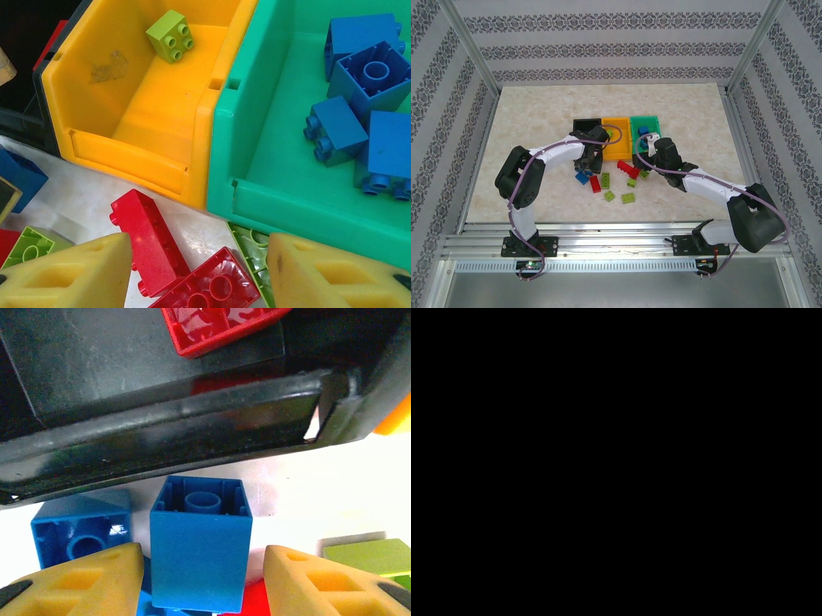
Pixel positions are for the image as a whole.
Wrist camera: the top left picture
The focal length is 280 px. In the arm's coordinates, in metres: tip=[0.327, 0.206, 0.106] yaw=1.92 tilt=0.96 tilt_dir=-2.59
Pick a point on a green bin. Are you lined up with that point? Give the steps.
Green bin: pixel (254, 119)
Going straight down, the gripper lands at: (235, 262)
Error right in the picture ≈ 0.021 m
Error up in the picture ≈ 0.081 m
Picture right, in the arm's axes = (cos(yaw), sin(yaw)) = (cos(1.92), sin(1.92)) = (-0.342, 0.940)
Picture up, in the arm's axes = (-sin(yaw), cos(yaw)) = (-0.940, -0.342)
Move = error right * picture right + error up * picture up = 0.021 * (-0.342, 0.940) + 0.081 * (-0.940, -0.342) = (-0.083, -0.008) m
Goal = tip + move = (0.327, 0.206) + (-0.083, -0.008) = (0.244, 0.198) m
Length of the move = sqrt((-0.083)^2 + (-0.008)^2) = 0.083 m
Lined up (within 0.02 m)? 0.083 >= 0.02, so no
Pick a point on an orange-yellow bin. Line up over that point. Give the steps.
Orange-yellow bin: pixel (135, 161)
Going straight down, the gripper lands at: (235, 262)
Error right in the picture ≈ -0.057 m
Error up in the picture ≈ 0.061 m
Picture right, in the arm's axes = (cos(yaw), sin(yaw)) = (cos(1.92), sin(1.92)) = (-0.342, 0.940)
Picture up, in the arm's axes = (-sin(yaw), cos(yaw)) = (-0.940, -0.342)
Move = error right * picture right + error up * picture up = -0.057 * (-0.342, 0.940) + 0.061 * (-0.940, -0.342) = (-0.038, -0.074) m
Goal = tip + move = (0.327, 0.206) + (-0.038, -0.074) = (0.289, 0.132) m
Length of the move = sqrt((-0.038)^2 + (-0.074)^2) = 0.083 m
Lined up before moving (within 0.02 m)? 0.083 >= 0.02, so no
